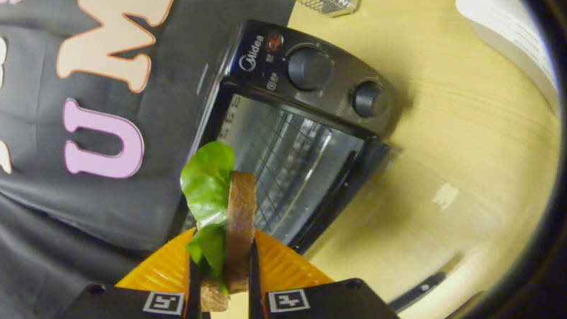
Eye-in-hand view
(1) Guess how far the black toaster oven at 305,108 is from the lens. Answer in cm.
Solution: 17
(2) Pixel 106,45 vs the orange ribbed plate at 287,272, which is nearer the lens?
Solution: orange ribbed plate at 287,272
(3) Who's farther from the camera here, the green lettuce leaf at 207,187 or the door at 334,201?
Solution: door
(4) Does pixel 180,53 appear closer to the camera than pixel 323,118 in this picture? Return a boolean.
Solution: False
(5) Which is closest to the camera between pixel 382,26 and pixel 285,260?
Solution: pixel 285,260
